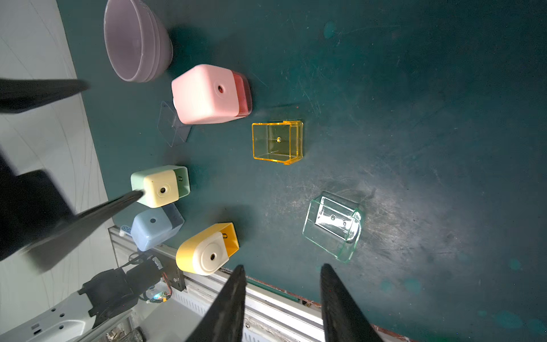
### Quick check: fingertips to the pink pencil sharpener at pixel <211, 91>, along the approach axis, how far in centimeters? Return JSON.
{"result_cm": 16.6}

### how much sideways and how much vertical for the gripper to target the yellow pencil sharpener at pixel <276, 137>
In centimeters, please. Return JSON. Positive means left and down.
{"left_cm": 0.5, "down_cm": -0.4}

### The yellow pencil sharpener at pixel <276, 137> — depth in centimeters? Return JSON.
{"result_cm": 26.6}

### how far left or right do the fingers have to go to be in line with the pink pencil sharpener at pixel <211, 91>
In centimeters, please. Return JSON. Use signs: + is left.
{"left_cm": 7.7}

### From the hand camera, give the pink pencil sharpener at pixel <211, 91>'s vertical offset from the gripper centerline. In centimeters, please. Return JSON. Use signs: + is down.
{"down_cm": -6.2}

